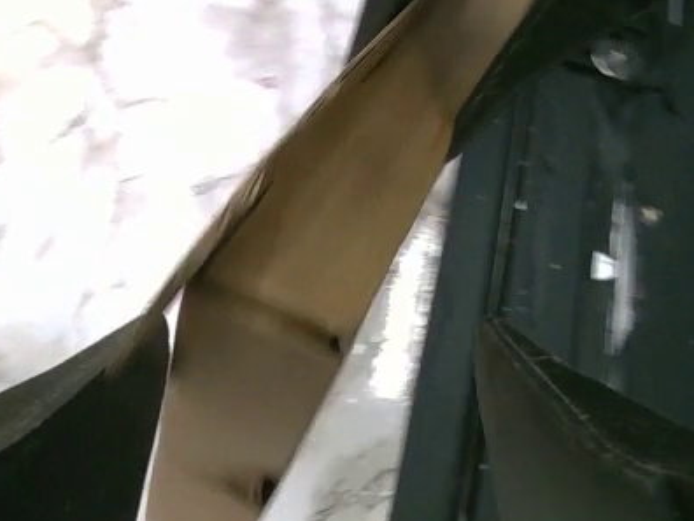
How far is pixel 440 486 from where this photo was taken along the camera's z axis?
12.52 inches

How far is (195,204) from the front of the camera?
1.095ft

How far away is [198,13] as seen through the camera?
14.39 inches

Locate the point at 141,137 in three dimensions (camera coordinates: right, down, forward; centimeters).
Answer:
(-10.2, -6.1, 33.8)

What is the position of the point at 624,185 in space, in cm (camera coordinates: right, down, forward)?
(15.6, -4.2, 38.4)

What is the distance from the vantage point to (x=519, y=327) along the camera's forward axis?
0.349 m

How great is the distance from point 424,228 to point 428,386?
0.080 metres

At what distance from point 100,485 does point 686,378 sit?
325 mm

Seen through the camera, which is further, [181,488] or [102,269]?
[102,269]

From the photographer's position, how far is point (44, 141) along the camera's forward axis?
0.329 m

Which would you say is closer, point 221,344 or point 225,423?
point 221,344

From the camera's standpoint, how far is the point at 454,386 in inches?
13.16

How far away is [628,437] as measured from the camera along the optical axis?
0.083 metres

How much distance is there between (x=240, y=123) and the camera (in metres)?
0.351

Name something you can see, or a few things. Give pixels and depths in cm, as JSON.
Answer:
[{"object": "box", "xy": [344, 228], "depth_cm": 14.6}]

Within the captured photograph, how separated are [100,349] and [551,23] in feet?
0.364

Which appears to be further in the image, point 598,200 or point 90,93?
point 598,200

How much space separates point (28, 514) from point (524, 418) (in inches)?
2.90
